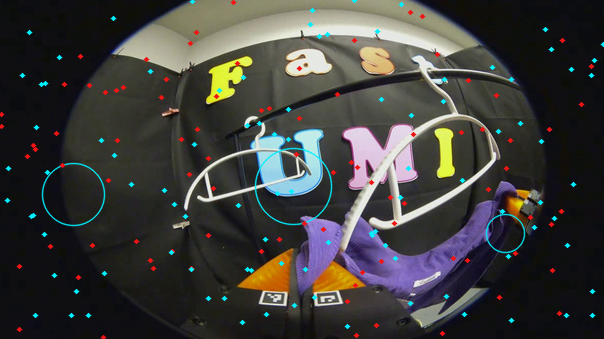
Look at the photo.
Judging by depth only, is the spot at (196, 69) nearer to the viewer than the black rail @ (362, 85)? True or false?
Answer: False
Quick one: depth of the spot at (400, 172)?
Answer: Roughly 25.6 inches
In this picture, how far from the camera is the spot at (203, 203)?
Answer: Roughly 29.4 inches
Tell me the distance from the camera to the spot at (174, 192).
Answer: Roughly 26.5 inches
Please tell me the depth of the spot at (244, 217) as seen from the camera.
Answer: Roughly 29.9 inches
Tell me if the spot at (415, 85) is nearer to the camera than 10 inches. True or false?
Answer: False
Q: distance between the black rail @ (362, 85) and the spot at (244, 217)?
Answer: Roughly 31.4 inches
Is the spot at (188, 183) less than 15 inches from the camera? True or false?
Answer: False
